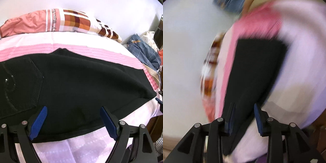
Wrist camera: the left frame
distance from camera to the sequinned back pocket at pixel x=21, y=85? Answer: 0.120 m.
In this image, which is closer: the surface at x=57, y=37 or the surface at x=36, y=60? Answer: The surface at x=36, y=60.
For this image, is the surface at x=21, y=34 less than 0.5 m away from the camera? Answer yes or no. Answer: Yes.
How far away does the surface at x=43, y=100 sit from the point where this was shot? Answer: 0.129 m.
I'd like to know which is nearer the camera: the surface at x=78, y=95 or the surface at x=83, y=129. Answer: The surface at x=83, y=129.
Please report the distance between the lens and the surface at x=36, y=62. Answer: 0.158 m.
